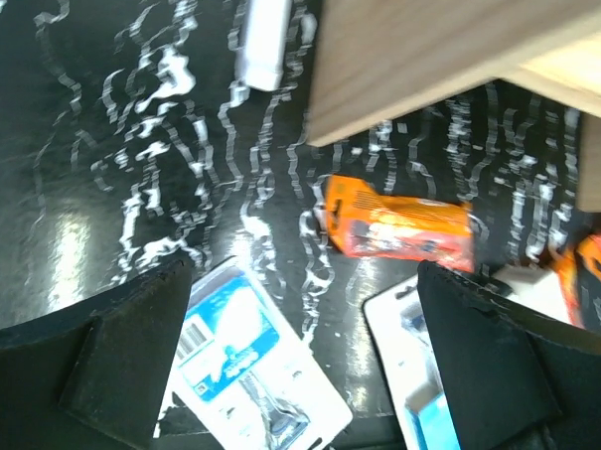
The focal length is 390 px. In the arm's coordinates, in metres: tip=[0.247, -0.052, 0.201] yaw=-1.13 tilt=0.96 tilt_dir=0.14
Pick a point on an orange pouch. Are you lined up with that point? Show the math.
Orange pouch: at (368, 224)
Going straight down, the gripper lands at: (219, 243)
Offset right in the image ≈ 0.131 m
Offset up in the image ≈ 0.019 m
Image right, in the arm's axes = (cos(yaw), sin(yaw)) = (cos(-1.13), sin(-1.13)) = (0.427, -0.904)
Image up, in the arm's axes = (-sin(yaw), cos(yaw)) = (0.904, 0.427)
Move = offset right · image right + offset up · image up = 0.131 · (0.427, -0.904) + 0.019 · (0.904, 0.427) = (0.073, -0.110) m
Target = tip + move = (0.247, -0.052) + (0.073, -0.110) = (0.320, -0.162) m
Distance to move = √(0.073² + (-0.110)²) = 0.132 m
Lined up (within 0.02 m)? 0.132 ≥ 0.02, so no
